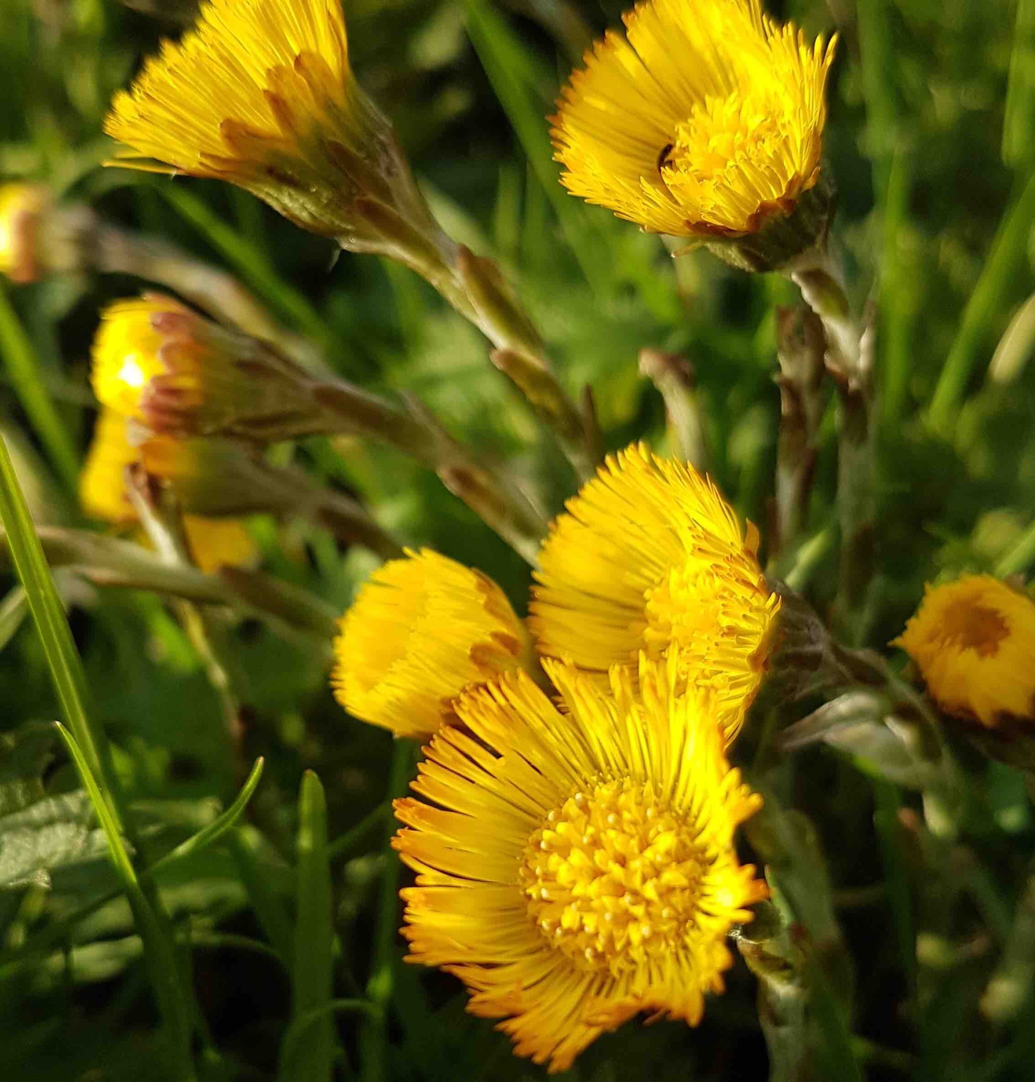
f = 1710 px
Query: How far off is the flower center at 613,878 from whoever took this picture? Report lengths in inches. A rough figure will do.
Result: 4
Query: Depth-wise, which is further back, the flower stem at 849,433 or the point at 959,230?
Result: point at 959,230
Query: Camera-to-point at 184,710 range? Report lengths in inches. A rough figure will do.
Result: 7
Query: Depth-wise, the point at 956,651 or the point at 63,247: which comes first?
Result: point at 956,651
